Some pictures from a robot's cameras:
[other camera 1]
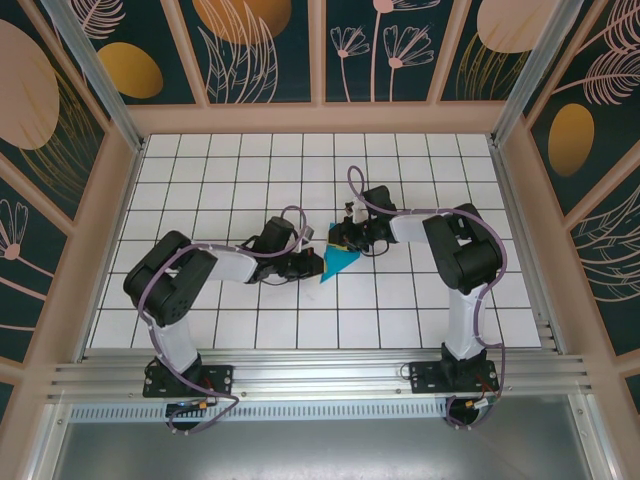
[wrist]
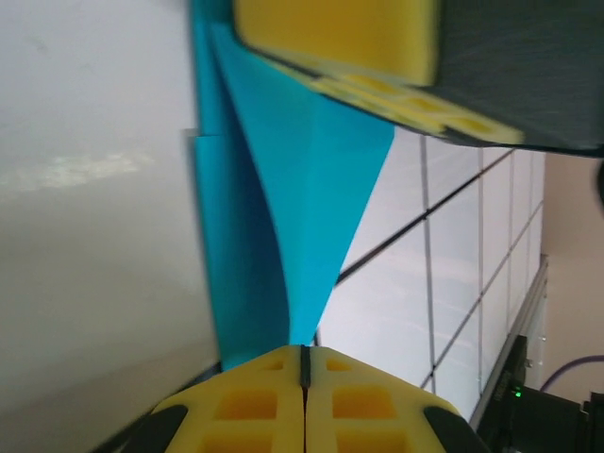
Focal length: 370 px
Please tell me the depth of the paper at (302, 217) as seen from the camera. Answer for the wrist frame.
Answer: 11.6 centimetres
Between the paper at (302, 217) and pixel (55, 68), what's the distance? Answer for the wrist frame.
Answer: 7.2 centimetres
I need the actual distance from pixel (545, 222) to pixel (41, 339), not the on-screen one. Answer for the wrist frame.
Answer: 64.9 centimetres
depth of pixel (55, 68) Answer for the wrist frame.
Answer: 6.5 centimetres
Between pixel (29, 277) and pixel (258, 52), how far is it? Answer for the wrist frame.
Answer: 6.5 centimetres
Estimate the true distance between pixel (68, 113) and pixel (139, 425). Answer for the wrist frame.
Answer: 6.8 centimetres
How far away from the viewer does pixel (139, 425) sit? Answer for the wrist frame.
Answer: 8.4 centimetres
